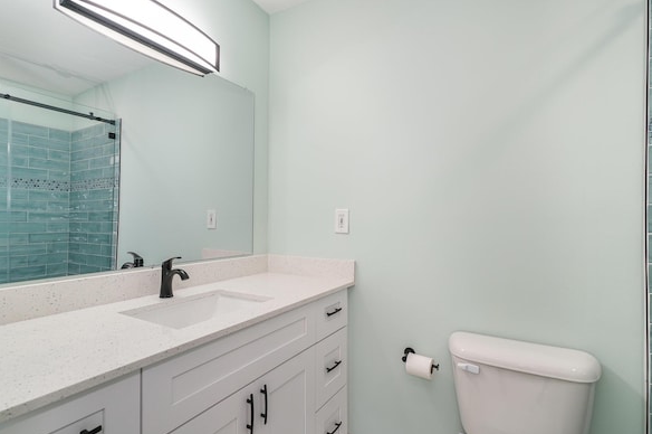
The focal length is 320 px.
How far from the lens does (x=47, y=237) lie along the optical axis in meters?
1.03

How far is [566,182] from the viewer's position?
3.97ft

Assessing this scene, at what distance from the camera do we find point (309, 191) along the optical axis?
1787mm

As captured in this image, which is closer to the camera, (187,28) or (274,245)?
(187,28)

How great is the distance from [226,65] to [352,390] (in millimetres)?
1804

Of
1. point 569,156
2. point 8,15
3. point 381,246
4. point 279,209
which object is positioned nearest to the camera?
point 8,15

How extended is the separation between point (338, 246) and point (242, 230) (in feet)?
1.78

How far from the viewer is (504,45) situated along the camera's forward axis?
132 centimetres

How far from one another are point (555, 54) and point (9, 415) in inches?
71.9

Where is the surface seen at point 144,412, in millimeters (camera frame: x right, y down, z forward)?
(-427, 458, 744)

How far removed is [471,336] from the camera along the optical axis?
1.29 m

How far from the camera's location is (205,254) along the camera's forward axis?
1.58 metres

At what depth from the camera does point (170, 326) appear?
123 cm

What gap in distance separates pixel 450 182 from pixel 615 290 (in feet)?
2.21

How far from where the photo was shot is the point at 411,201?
1503 mm

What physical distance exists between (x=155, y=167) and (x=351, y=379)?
1.38 metres

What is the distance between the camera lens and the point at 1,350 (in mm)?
755

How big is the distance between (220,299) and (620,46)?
1790 mm

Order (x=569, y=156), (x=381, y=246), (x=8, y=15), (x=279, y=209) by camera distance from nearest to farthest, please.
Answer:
(x=8, y=15) < (x=569, y=156) < (x=381, y=246) < (x=279, y=209)

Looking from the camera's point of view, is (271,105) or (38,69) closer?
(38,69)

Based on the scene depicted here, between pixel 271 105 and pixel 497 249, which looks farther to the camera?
pixel 271 105

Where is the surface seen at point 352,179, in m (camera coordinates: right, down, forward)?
(0.13, -0.19, 1.66)

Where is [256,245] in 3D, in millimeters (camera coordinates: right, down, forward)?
(-408, 166, 1864)
